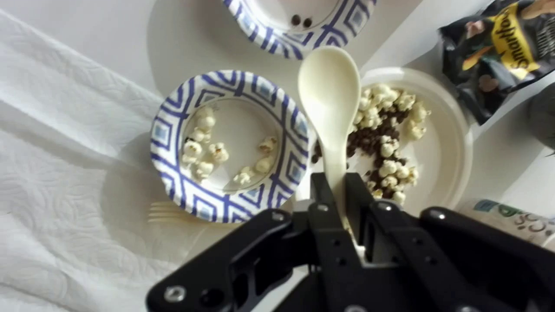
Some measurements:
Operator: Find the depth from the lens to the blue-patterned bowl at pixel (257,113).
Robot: 32.8 centimetres
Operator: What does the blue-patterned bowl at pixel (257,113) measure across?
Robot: 14.7 centimetres
